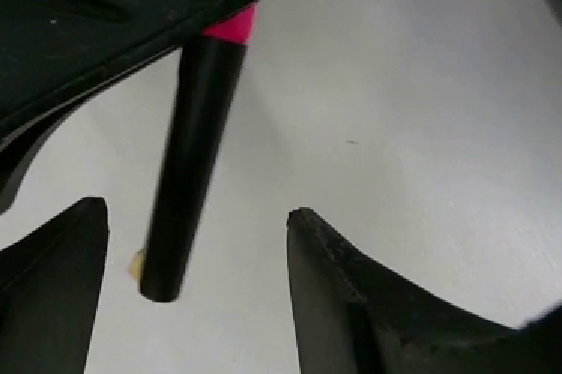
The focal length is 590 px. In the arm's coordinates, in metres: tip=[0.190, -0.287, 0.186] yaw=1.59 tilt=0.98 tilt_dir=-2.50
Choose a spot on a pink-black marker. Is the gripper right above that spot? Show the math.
Pink-black marker: at (212, 59)
Spot straight below the gripper: (210, 212)
Offset right in the picture ≈ 0.002 m
Offset up in the picture ≈ 0.039 m
Picture right, in the arm's axes = (cos(yaw), sin(yaw)) = (cos(1.59), sin(1.59)) = (-0.019, 1.000)
Picture up, in the arm's axes = (-sin(yaw), cos(yaw)) = (-1.000, -0.019)
Move = offset right × picture right + offset up × picture up = 0.002 × (-0.019, 1.000) + 0.039 × (-1.000, -0.019) = (-0.039, 0.001) m
Goal = tip + move = (0.190, -0.287) + (-0.039, 0.001) = (0.151, -0.286) m
Length of the move = √((-0.039)² + 0.001²) = 0.039 m
Lined up (within 0.02 m)? 0.039 ≥ 0.02, so no
